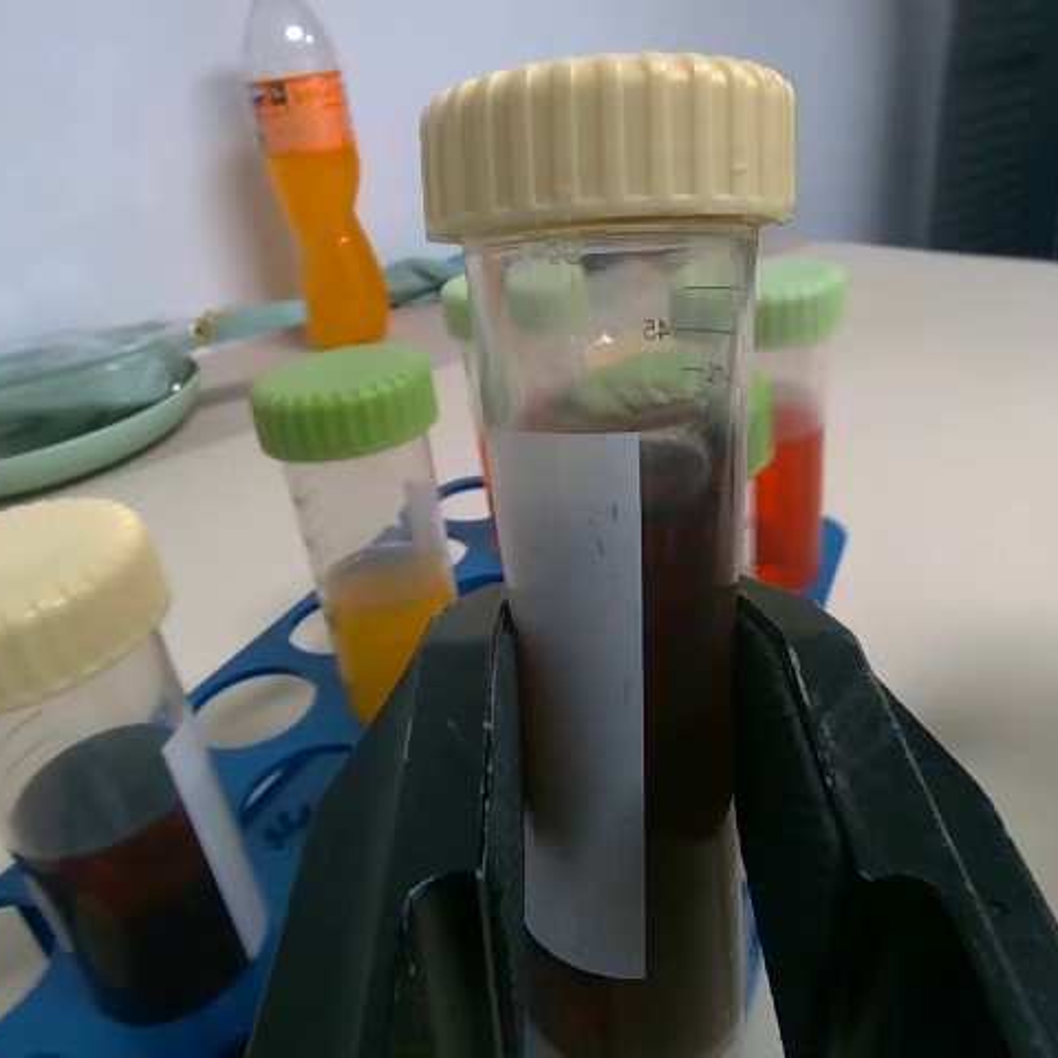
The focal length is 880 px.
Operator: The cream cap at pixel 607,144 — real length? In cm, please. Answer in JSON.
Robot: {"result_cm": 3.3}
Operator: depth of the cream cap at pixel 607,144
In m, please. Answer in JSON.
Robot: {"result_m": 0.068}
